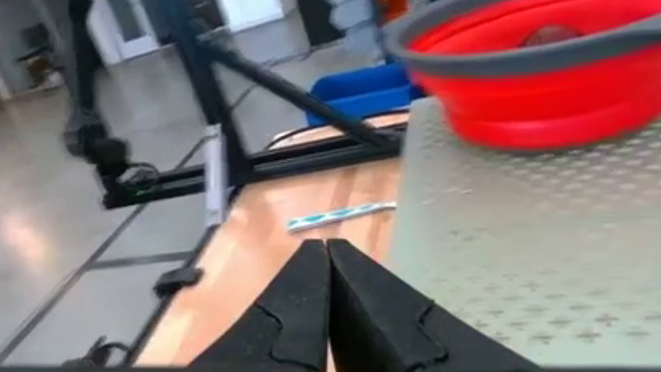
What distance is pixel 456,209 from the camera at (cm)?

30.9 cm

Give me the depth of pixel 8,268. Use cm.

283.3 cm

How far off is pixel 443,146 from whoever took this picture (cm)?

38.7 cm

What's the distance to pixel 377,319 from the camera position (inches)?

2.8 in

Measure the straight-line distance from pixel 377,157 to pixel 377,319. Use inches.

26.8 in

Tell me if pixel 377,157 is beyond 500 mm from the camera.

Yes

